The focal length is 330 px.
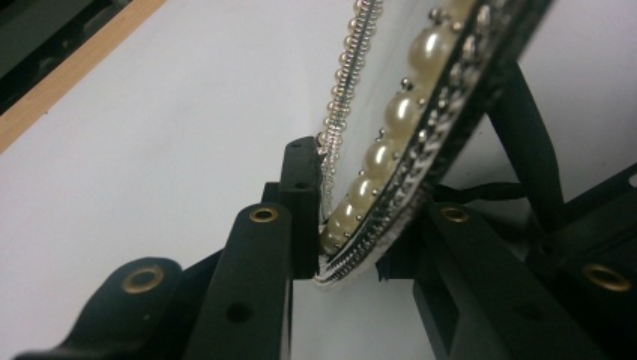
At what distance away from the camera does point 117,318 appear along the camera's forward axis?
0.05m

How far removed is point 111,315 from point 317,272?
0.05 metres

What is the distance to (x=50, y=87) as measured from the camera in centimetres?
32.6

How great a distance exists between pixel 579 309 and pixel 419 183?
3.5cm

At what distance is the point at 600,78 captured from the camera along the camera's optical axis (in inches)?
7.03

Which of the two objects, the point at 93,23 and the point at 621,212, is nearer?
the point at 621,212

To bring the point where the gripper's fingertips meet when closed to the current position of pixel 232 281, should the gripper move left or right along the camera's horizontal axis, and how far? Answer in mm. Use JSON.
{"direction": "left", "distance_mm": 20}

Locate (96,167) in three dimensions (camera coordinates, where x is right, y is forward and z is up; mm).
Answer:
(-156, 227, 9)

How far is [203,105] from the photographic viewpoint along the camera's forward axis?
0.24 meters

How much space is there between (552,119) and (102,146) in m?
0.29

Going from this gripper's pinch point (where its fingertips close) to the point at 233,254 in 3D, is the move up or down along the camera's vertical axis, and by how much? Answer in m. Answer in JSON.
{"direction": "down", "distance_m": 0.019}

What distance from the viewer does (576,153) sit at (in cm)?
15.9

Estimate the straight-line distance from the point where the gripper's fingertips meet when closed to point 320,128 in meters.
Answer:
0.10

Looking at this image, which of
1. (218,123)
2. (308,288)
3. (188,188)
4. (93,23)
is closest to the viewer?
(308,288)

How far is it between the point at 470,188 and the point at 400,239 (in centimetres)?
9.4

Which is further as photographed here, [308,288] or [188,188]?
[188,188]

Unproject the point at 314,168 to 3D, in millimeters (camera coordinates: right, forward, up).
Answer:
(-1, 97, 3)

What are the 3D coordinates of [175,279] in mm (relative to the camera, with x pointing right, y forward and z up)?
(-27, 61, -19)

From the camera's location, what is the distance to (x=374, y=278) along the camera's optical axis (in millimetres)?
148

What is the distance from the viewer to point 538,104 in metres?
0.18

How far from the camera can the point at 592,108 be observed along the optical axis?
170 mm

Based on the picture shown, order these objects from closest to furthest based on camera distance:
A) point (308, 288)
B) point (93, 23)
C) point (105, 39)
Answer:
point (308, 288) → point (105, 39) → point (93, 23)

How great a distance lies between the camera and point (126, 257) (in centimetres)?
18.2

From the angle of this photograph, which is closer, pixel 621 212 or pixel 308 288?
pixel 621 212

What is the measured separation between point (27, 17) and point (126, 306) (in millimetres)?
1779

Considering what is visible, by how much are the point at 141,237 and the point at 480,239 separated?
181 mm

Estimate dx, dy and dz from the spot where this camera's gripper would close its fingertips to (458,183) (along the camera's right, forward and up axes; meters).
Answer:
(0.066, 0.057, -0.006)
